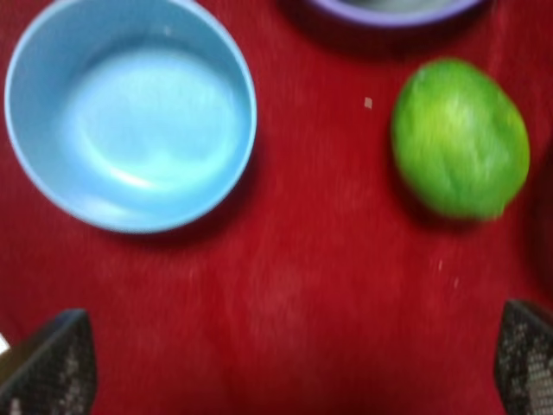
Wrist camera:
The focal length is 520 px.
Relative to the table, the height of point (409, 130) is 4.6 centimetres.
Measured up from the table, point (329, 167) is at 0.0 centimetres.
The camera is 30.4 centimetres above the table.
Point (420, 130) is 5.0 centimetres above the table.
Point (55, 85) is 2.2 centimetres above the table.
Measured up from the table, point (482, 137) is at 6.0 centimetres.
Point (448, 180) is 5.6 centimetres above the table.
